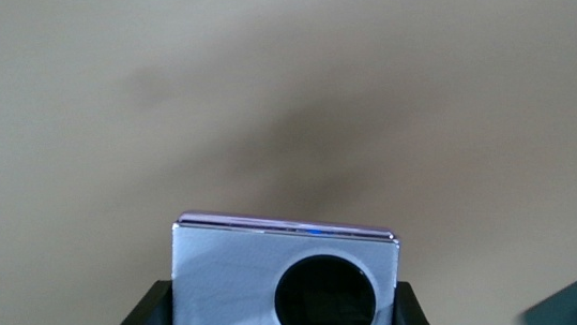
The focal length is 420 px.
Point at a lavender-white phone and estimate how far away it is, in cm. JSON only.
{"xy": [284, 300], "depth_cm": 13.2}
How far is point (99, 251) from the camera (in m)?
0.358
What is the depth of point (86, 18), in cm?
29.9
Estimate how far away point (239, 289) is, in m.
0.134
